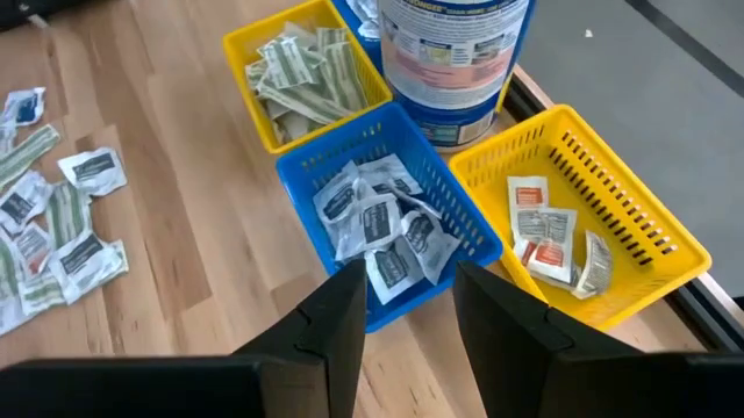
1. After turning this image 90 degrees to the right, is the white packet @ (x=91, y=168) in the bottom or top half?
A) bottom
B) top
B)
2. In a selfie-style mirrored version of this photo, is the white packet @ (x=91, y=168) on the right side?
A) yes
B) no
A)
